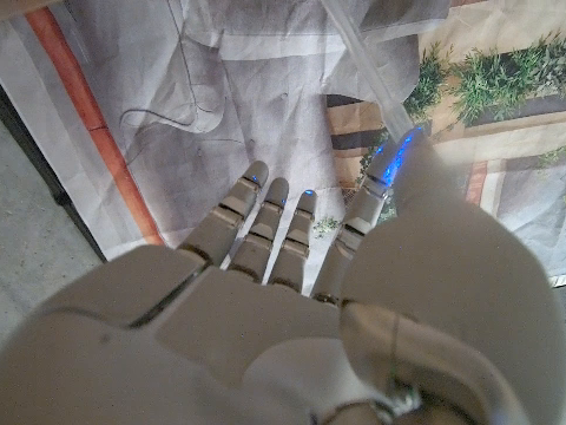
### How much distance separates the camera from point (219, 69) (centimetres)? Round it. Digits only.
48

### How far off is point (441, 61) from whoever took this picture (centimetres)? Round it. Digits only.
44

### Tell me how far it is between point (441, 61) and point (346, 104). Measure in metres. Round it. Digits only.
0.17

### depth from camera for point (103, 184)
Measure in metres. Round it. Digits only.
0.58

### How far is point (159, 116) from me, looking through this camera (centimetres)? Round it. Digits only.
52

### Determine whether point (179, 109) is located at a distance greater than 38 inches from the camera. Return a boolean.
False

